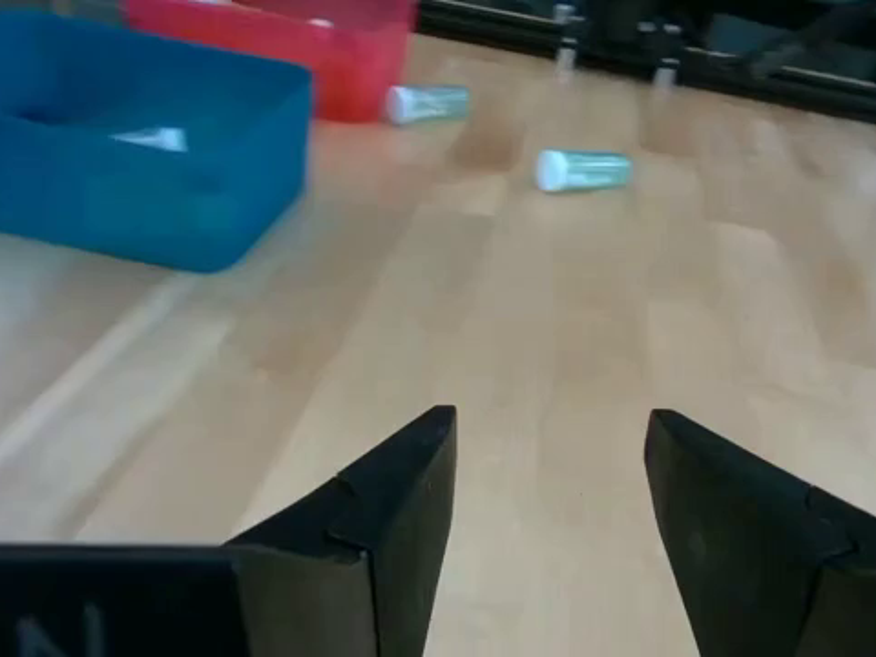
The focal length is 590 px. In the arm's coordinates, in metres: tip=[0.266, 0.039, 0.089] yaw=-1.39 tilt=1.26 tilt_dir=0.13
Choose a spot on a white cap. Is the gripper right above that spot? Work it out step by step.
White cap: at (553, 163)
Spot straight below the gripper: below the image
Gap right in the image ≈ 0.035 m
Gap up in the image ≈ 0.305 m
Image right, in the arm's axes = (cos(yaw), sin(yaw)) = (cos(-1.39), sin(-1.39)) = (0.180, -0.984)
Image up, in the arm's axes = (-sin(yaw), cos(yaw)) = (0.984, 0.180)
Move = gap right × image right + gap up × image up = 0.035 × (0.180, -0.984) + 0.305 × (0.984, 0.180) = (0.306, 0.020) m
Target = tip + move = (0.266, 0.039) + (0.306, 0.020) = (0.572, 0.059) m
Length of the move = √(0.306² + 0.020²) = 0.307 m
Lined up (within 0.02 m)? 0.307 ≥ 0.02, so no
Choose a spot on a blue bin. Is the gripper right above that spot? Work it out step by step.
Blue bin: at (39, 83)
Spot straight below the gripper: below the image
Gap right in the image ≈ -0.283 m
Gap up in the image ≈ 0.296 m
Image right, in the arm's axes = (cos(yaw), sin(yaw)) = (cos(-1.39), sin(-1.39)) = (0.180, -0.984)
Image up, in the arm's axes = (-sin(yaw), cos(yaw)) = (0.984, 0.180)
Move = gap right × image right + gap up × image up = -0.283 × (0.180, -0.984) + 0.296 × (0.984, 0.180) = (0.240, 0.332) m
Target = tip + move = (0.266, 0.039) + (0.240, 0.332) = (0.506, 0.371) m
Length of the move = √(0.240² + 0.332²) = 0.410 m
Lined up (within 0.02 m)? 0.410 ≥ 0.02, so no
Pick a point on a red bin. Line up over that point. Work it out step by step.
Red bin: at (342, 37)
Spot straight below the gripper: below the image
Gap right in the image ≈ -0.118 m
Gap up in the image ≈ 0.372 m
Image right, in the arm's axes = (cos(yaw), sin(yaw)) = (cos(-1.39), sin(-1.39)) = (0.180, -0.984)
Image up, in the arm's axes = (-sin(yaw), cos(yaw)) = (0.984, 0.180)
Move = gap right × image right + gap up × image up = -0.118 × (0.180, -0.984) + 0.372 × (0.984, 0.180) = (0.345, 0.183) m
Target = tip + move = (0.266, 0.039) + (0.345, 0.183) = (0.611, 0.222) m
Length of the move = √(0.345² + 0.183²) = 0.391 m
Lined up to begin with (within 0.02 m)? 0.391 ≥ 0.02, so no
